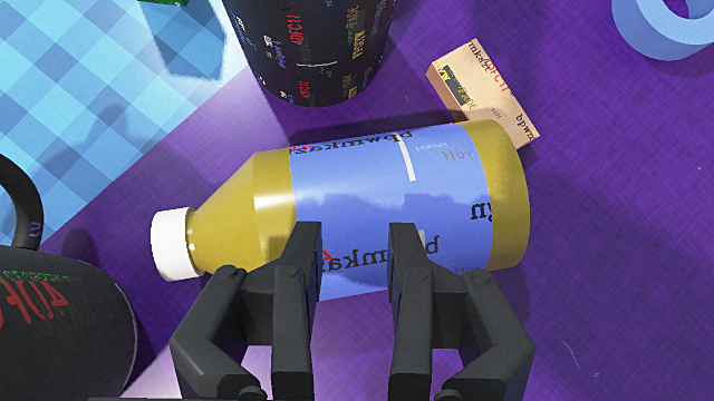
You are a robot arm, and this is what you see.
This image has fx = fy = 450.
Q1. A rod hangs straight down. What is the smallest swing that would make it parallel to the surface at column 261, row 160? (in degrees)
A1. 40 degrees.

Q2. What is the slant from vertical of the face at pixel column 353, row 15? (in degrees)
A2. 0 degrees.

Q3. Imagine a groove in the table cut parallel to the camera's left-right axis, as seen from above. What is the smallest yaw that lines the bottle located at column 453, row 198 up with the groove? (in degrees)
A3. 10 degrees.

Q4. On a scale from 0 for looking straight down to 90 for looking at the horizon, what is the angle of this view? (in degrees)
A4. 8 degrees.

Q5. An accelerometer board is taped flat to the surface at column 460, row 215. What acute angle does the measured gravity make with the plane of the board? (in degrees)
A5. 75 degrees.

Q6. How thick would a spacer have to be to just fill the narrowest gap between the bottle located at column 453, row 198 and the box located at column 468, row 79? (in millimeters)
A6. 6 mm.

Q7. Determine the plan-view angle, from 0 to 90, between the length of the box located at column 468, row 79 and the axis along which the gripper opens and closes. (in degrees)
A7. 58 degrees.

